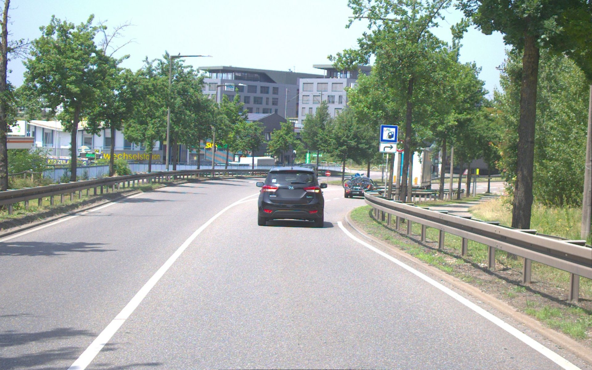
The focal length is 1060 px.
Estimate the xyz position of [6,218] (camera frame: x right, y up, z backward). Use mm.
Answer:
(-6379, -830, -23483)

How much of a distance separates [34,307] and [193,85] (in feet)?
219

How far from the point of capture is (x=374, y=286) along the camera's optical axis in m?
13.9

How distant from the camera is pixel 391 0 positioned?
27.7m

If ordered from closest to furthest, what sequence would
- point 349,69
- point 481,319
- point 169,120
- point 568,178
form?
point 481,319
point 349,69
point 568,178
point 169,120

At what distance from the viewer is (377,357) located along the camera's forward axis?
28.2 ft

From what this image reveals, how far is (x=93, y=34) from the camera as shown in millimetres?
39874

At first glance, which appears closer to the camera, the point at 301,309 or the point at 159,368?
the point at 159,368

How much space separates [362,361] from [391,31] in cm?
2059

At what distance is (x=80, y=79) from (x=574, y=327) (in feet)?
99.7

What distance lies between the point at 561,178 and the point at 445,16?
37.4 ft

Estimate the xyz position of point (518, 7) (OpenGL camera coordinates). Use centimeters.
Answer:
(337, 258, -1583)

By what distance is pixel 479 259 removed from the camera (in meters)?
17.0

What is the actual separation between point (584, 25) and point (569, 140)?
73.5ft

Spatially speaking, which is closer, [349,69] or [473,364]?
[473,364]

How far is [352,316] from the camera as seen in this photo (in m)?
11.0

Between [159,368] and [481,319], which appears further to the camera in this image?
[481,319]

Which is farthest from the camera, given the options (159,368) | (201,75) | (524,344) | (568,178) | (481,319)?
(201,75)

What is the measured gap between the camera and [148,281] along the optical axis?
45.6 ft

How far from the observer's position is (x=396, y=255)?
752 inches

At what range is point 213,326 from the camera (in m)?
10.0

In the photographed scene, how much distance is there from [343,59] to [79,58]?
14.5m

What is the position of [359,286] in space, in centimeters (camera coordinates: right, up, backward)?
(86, -136, -1376)
